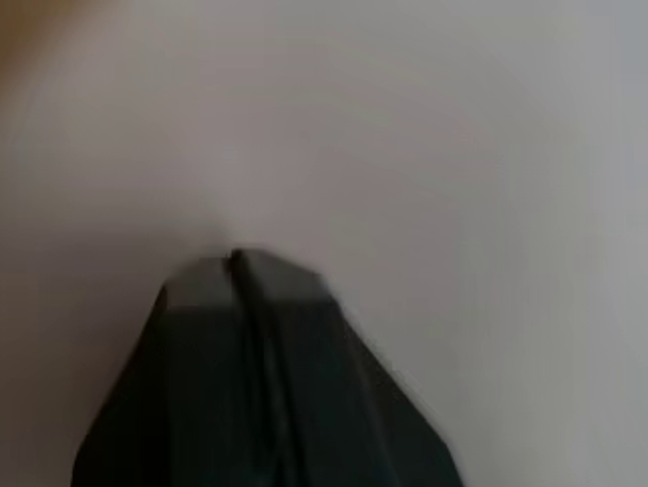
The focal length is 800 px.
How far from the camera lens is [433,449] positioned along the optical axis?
6.7cm

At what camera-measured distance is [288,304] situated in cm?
7.3

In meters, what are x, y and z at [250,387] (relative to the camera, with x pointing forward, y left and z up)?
(0.068, 0.006, -0.012)

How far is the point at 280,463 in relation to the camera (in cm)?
6.2

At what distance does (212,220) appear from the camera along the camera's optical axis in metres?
0.109

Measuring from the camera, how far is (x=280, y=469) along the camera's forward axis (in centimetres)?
6.2

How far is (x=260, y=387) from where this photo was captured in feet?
0.221

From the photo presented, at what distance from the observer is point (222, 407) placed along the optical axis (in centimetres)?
6.4

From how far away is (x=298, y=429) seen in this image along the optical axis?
0.063m

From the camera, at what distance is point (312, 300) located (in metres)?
0.075
